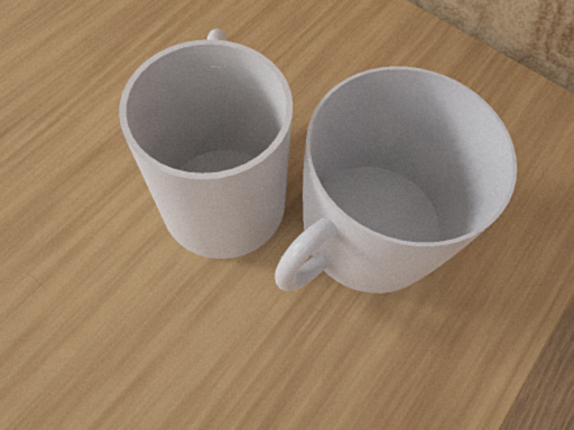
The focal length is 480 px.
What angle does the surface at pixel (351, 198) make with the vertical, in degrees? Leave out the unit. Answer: 90
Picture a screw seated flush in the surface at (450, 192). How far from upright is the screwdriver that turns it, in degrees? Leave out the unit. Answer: 85
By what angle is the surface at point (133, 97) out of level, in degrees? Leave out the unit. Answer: 89
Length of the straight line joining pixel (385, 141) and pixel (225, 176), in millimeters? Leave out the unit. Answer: 130
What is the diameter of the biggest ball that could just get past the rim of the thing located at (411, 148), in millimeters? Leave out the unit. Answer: 95
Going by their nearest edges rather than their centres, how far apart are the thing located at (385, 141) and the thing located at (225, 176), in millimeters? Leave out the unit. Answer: 8
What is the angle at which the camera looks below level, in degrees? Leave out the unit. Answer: 65
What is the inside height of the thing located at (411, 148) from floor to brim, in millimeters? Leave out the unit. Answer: 88
